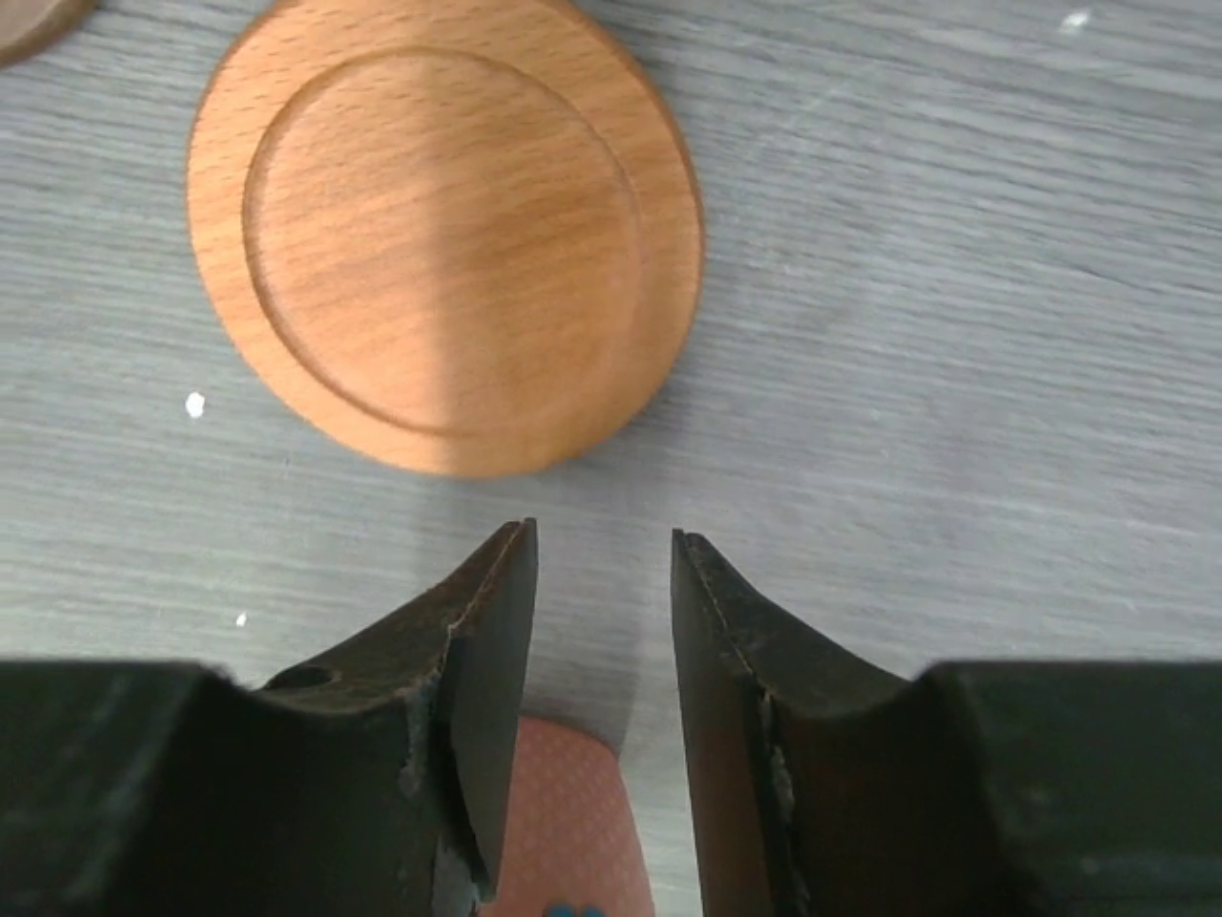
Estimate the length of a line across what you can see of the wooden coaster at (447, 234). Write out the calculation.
Real size ≈ 8.8 cm
Edge pixels: (193, 237), (701, 237)
Apparent size = 701 - 193 = 508 px
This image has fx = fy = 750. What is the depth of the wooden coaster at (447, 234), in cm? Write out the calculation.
Depth = focal length × real size / apparent size = 750 × 8.8 / 508 = 13.0 cm
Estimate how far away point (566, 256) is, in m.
0.130
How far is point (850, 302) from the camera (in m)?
0.140
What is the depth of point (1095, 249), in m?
0.134
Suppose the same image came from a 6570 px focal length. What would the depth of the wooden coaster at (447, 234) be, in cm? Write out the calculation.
Depth = focal length × real size / apparent size = 6570 × 8.8 / 508 = 113.8 cm
